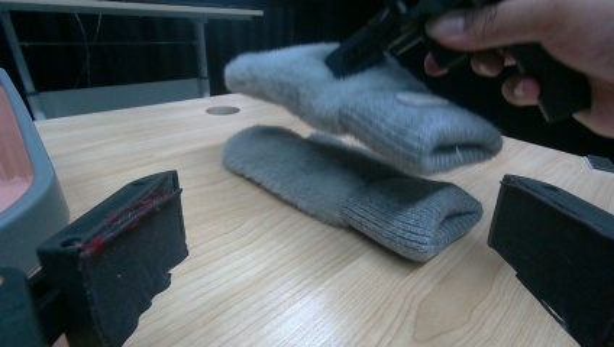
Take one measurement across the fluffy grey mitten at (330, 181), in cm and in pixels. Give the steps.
Real size ≈ 21.4 cm
Opposite edges: (228, 142), (463, 233)
Size in pixels = √((463 - 228)² + (233 - 142)²) = 252 px
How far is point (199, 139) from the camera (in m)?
0.363
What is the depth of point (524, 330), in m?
0.155
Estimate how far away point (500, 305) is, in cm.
16.7
